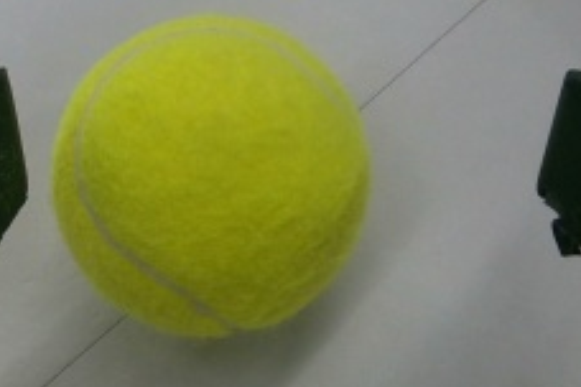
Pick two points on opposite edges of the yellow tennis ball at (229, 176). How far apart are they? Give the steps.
Real span ~ 5.8 cm
Endpoints: (54, 176), (368, 176)
Span in the image = 368 - 54 = 314 px
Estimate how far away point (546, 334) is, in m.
0.137
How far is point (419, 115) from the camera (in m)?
0.163
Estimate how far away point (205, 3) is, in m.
0.177
